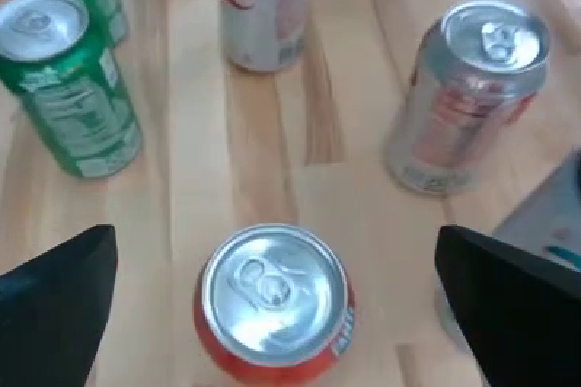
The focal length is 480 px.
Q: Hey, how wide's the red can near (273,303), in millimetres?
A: Approximately 60 mm.
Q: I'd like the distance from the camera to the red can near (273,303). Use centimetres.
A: The camera is 17.6 cm from the red can near (273,303).
